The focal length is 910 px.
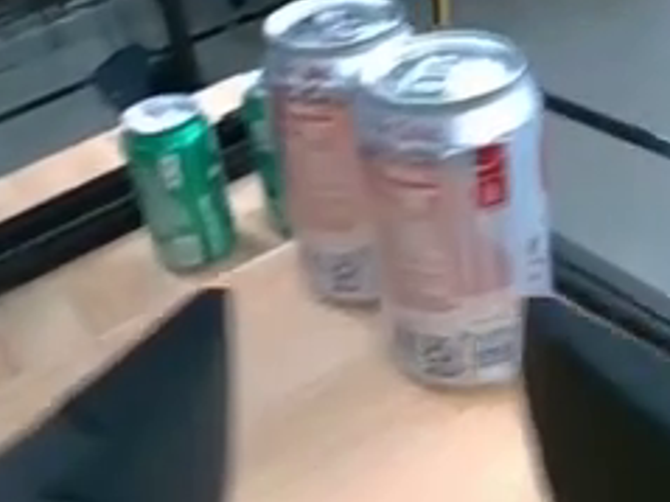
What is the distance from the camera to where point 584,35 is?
2.839 m

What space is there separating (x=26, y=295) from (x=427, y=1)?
9.007ft

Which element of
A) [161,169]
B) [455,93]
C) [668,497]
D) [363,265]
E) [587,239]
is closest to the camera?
[668,497]

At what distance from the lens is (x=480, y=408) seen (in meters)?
0.344

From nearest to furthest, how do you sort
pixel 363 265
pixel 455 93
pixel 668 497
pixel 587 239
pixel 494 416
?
pixel 668 497 → pixel 455 93 → pixel 494 416 → pixel 363 265 → pixel 587 239

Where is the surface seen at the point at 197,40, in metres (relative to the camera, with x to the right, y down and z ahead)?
(-0.497, -0.761, 3.220)

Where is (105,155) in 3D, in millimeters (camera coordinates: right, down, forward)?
(-218, -91, 851)

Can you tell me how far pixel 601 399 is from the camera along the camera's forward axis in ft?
0.284

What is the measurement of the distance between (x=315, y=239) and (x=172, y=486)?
311mm

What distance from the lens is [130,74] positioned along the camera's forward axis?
2876 mm

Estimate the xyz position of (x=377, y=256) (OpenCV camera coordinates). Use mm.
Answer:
(15, 1, 334)

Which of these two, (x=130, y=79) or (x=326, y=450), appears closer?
(x=326, y=450)

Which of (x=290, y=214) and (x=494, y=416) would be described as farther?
(x=290, y=214)

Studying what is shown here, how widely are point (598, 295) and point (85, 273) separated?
45.7 centimetres

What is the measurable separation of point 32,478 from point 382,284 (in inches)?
11.01

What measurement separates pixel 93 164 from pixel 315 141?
21.37 inches

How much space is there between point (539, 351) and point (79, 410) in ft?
0.169

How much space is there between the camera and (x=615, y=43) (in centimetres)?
275.1

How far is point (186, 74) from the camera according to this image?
2829 millimetres

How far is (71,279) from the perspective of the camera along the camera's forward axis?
2.317 ft

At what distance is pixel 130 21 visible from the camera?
11.003 ft

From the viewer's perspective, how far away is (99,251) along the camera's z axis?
0.732m

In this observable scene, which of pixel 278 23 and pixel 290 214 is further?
pixel 290 214
